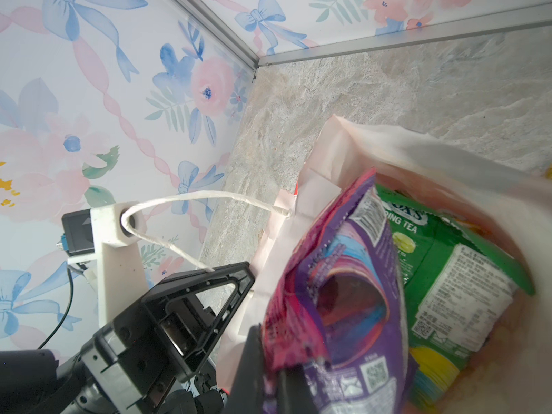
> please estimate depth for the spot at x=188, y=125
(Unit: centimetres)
61 cm
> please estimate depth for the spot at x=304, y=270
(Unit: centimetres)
9 cm
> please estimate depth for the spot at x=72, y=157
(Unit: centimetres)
45 cm
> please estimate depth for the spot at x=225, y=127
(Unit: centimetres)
69 cm
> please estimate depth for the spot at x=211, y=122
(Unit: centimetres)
65 cm
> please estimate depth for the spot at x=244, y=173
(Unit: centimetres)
60 cm
